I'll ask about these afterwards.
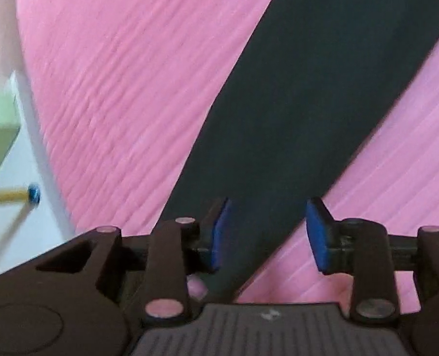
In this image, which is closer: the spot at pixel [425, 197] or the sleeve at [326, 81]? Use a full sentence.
Measured from the camera, the closer of the spot at pixel [425, 197] and the sleeve at [326, 81] is the spot at pixel [425, 197].
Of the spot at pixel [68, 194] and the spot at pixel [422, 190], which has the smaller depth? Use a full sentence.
Looking at the spot at pixel [68, 194] and the spot at pixel [422, 190], the camera sits closer to the spot at pixel [422, 190].
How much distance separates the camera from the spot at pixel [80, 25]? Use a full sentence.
The spot at pixel [80, 25] lies at roughly 418 millimeters from the camera.
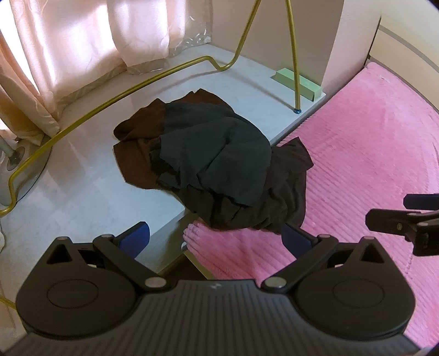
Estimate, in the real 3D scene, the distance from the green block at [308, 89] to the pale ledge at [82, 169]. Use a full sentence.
From the green block at [308, 89] to the pale ledge at [82, 169] it is 709 millimeters.
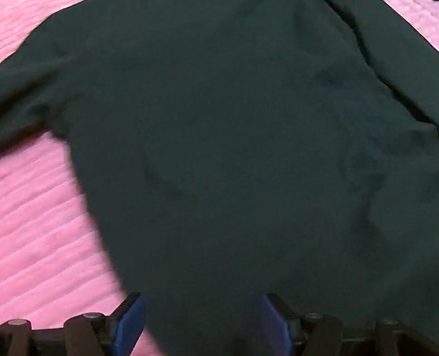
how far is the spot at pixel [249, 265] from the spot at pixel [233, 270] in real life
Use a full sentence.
A straight line from the spot at pixel [233, 270] to the spot at pixel [249, 265] would be 13 millimeters long.
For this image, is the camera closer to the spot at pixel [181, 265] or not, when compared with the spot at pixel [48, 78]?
Yes.
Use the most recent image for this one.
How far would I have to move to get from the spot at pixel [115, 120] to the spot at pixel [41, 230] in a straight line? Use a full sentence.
Measured in 3D, the distance from the spot at pixel [115, 120] to the spot at pixel [41, 230] is 113 millimeters.
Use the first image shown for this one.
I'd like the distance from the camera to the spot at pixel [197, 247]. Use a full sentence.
Judging by eye, the spot at pixel [197, 247] is 110 millimeters from the camera.
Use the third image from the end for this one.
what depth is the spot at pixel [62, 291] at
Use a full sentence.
Looking through the camera, the spot at pixel [62, 291] is about 72 millimeters away.
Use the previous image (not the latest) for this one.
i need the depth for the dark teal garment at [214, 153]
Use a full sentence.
Judging by eye, the dark teal garment at [214, 153] is 420 millimeters from the camera.
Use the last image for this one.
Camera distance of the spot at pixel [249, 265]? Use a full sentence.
Relative to the camera, the spot at pixel [249, 265] sits at a depth of 241 millimeters.
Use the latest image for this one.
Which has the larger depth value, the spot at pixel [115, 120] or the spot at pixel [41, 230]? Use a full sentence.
Of the spot at pixel [115, 120] and the spot at pixel [41, 230], the more remote from the camera is the spot at pixel [115, 120].
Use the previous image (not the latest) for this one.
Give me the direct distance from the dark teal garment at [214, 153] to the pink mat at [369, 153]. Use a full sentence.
The real-world distance between the dark teal garment at [214, 153] and the pink mat at [369, 153] is approximately 472 millimeters.
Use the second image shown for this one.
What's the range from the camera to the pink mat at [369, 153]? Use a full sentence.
Measured from the camera, the pink mat at [369, 153] is 493 millimeters away.
